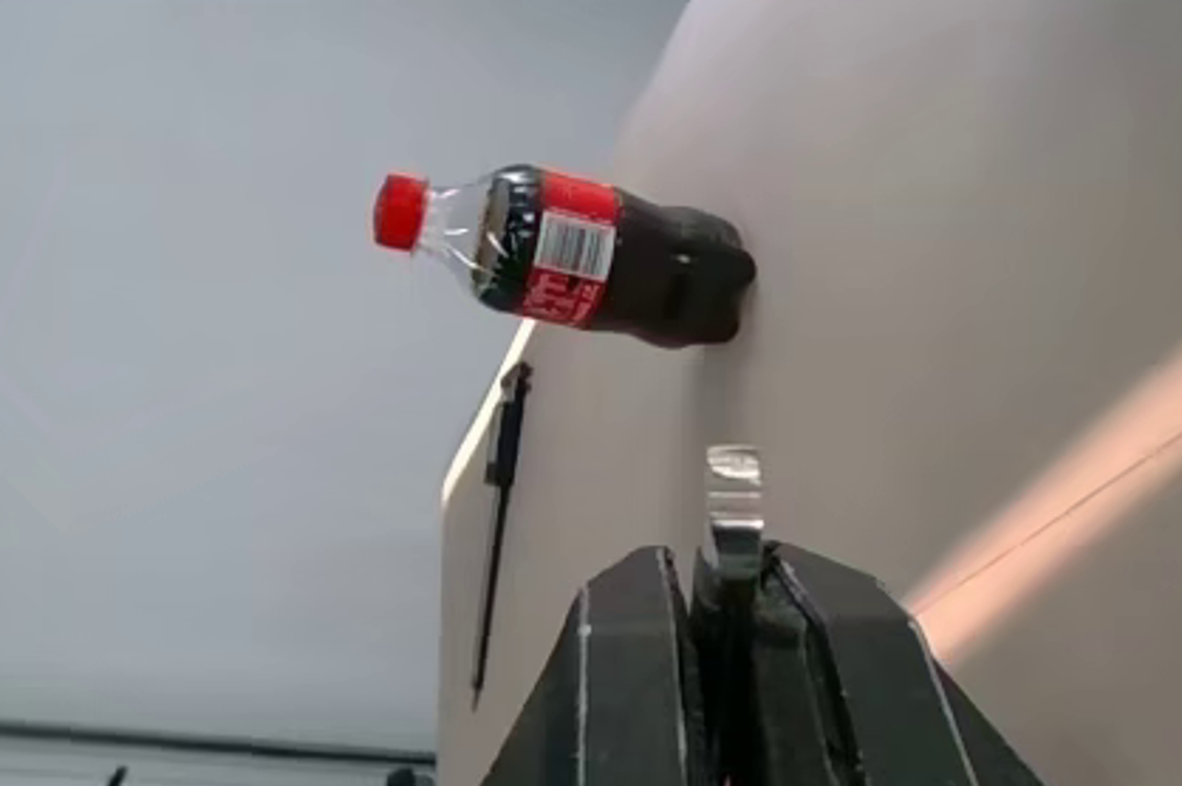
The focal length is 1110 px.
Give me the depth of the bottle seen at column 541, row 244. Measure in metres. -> 0.41 m
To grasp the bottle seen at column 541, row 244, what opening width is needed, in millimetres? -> 56 mm
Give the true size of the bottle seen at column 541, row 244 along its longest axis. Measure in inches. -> 6 in
